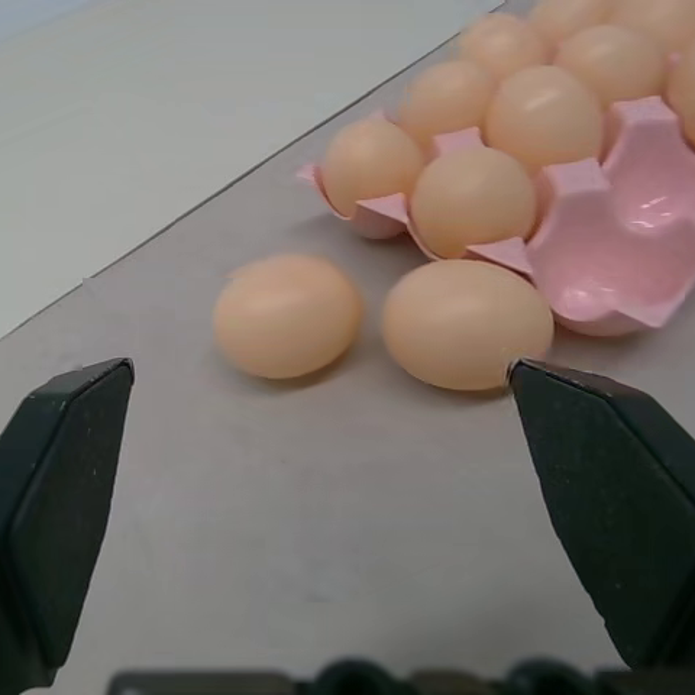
Query: 0.89 inches wide hole, the egg located at (x=462, y=319) pass or not
(yes/no)
Result: No
